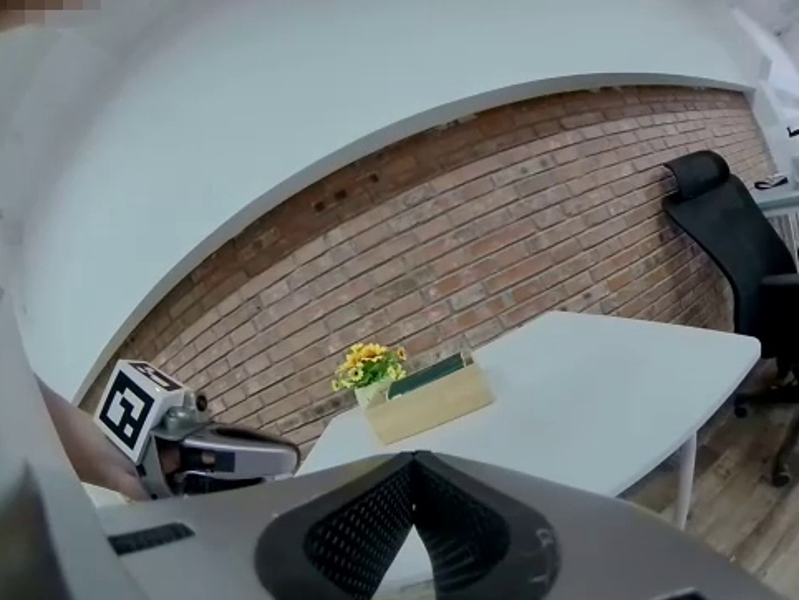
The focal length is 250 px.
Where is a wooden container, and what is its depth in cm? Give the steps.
Location: (420, 401)
Endpoints: (370, 422), (483, 375)
Size in pixels = √((483 − 370)² + (422 − 375)²) = 122 px
Real size ≈ 22.2 cm
Distance = focal length × real size / size in pixels = 250 × 22.2 / 122 = 45.5 cm
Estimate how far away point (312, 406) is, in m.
0.803
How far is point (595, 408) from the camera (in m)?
0.280
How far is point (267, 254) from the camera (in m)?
0.732
